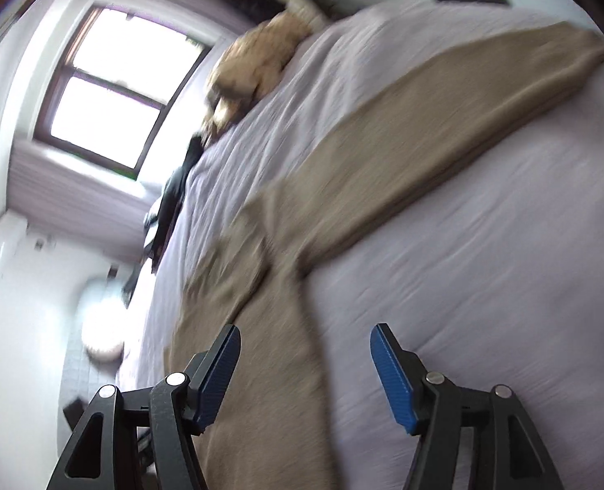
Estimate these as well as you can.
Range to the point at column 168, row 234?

90.2 centimeters.

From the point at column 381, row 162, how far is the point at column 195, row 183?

78.1 centimeters.

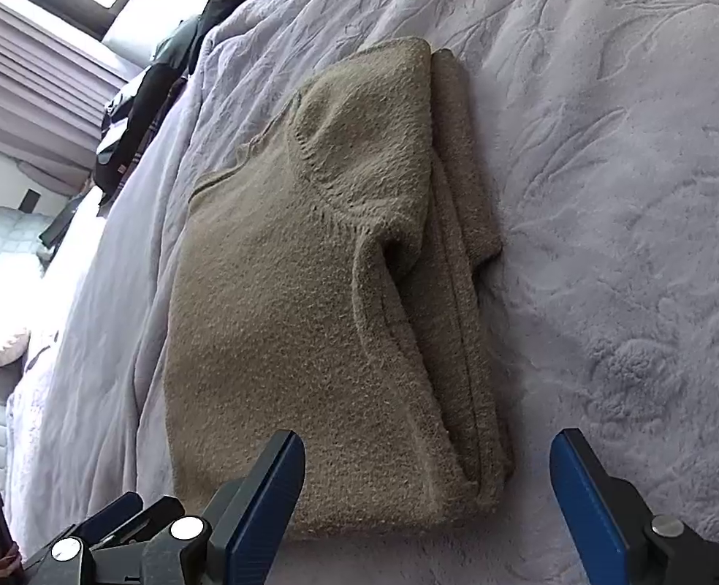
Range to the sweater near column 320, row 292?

18.5 centimeters.

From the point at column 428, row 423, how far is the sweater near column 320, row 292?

7.7 centimeters.

